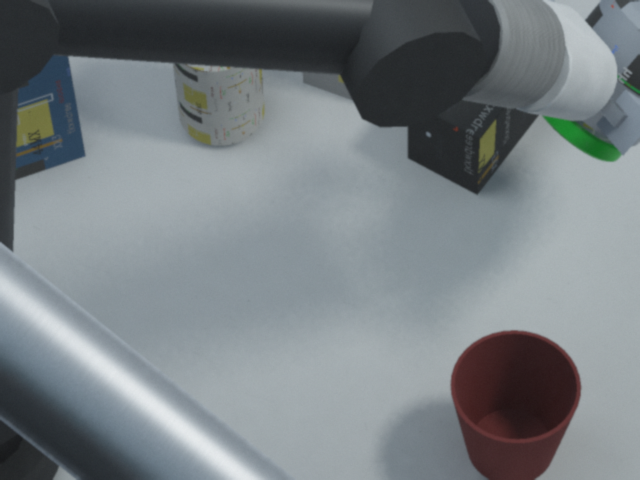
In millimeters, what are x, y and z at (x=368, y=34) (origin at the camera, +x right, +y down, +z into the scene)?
(29, -121, 1470)

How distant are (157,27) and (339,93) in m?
0.566

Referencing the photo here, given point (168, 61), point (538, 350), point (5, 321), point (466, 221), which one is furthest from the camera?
point (466, 221)

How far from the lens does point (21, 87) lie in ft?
6.085

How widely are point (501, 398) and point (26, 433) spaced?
0.586 m

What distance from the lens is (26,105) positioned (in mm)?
1874

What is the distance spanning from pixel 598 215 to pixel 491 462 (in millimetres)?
255

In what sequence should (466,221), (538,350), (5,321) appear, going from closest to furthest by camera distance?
(5,321) → (538,350) → (466,221)

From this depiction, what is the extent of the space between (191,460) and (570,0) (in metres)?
0.850

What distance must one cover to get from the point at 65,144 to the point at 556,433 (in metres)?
0.469

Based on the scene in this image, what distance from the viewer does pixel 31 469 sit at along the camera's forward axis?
1.761 m

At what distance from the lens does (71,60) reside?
2007mm

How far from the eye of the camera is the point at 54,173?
1946 millimetres

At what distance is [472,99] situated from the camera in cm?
157.9

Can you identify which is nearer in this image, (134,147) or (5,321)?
(5,321)

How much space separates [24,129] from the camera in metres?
1.896

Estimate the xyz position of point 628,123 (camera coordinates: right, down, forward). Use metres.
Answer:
(0.204, -0.077, 1.649)

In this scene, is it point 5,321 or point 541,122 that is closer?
point 5,321

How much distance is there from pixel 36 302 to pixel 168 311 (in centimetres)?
59.3

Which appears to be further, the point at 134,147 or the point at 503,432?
the point at 134,147

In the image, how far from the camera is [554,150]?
1.947 m

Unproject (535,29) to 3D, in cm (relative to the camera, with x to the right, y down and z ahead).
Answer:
(13.6, -13.3, 157.7)

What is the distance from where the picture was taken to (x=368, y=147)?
1953 millimetres
